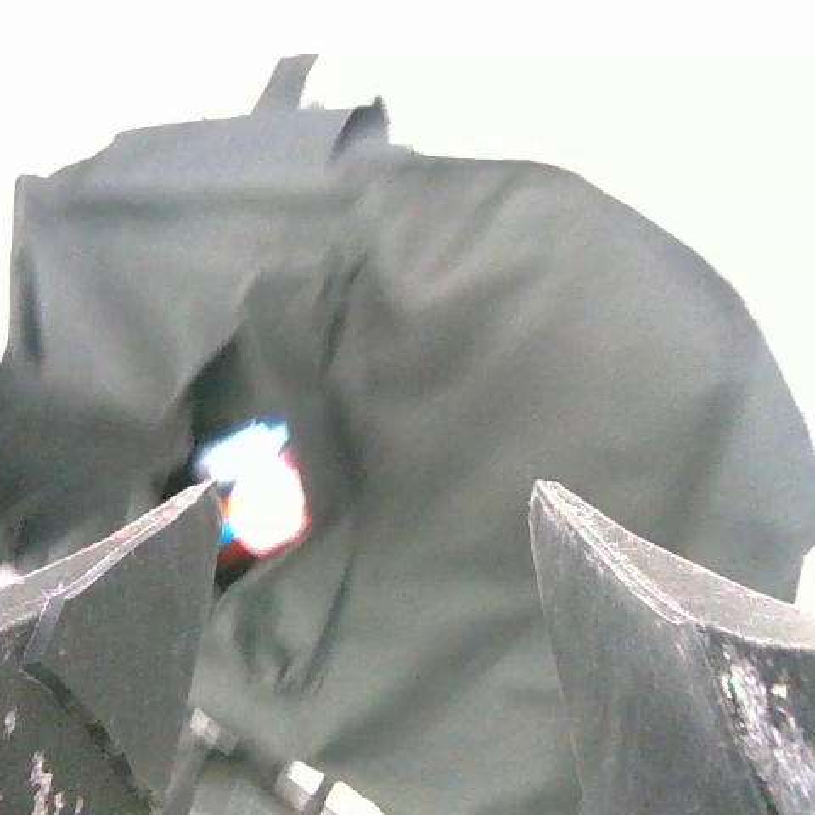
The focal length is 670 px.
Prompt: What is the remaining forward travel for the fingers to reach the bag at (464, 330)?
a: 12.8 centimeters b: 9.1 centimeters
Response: a: 12.8 centimeters

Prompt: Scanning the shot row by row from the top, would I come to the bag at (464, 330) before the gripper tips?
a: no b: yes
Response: b: yes

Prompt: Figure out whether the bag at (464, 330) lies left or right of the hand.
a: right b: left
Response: a: right

